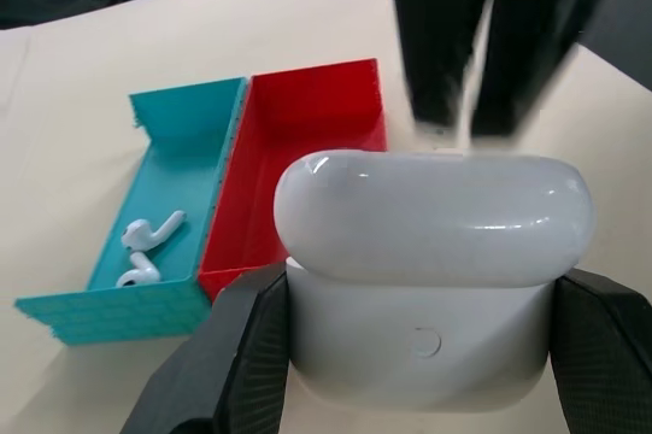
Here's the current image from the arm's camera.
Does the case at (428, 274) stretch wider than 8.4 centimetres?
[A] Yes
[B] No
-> B
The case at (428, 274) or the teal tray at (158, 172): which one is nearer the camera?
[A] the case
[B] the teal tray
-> A
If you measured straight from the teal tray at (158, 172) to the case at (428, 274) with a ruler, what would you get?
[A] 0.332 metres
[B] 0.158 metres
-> A
